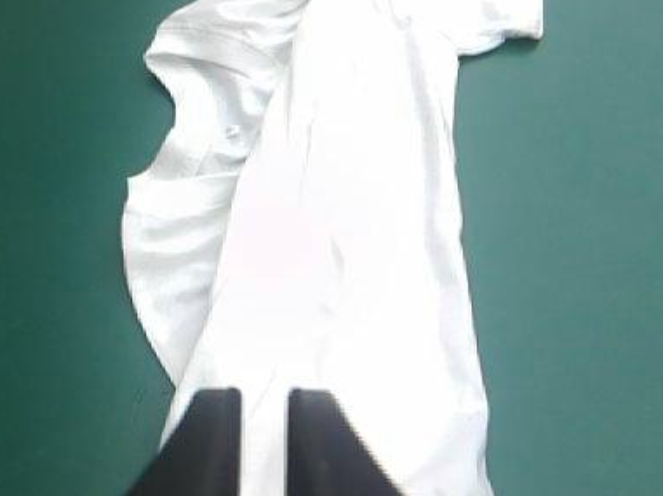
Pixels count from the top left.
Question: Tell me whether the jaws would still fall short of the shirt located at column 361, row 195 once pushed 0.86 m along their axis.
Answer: no

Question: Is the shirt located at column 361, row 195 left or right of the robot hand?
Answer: right

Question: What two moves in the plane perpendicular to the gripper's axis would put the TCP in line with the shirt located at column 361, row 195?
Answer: right by 0.061 m, down by 0.091 m

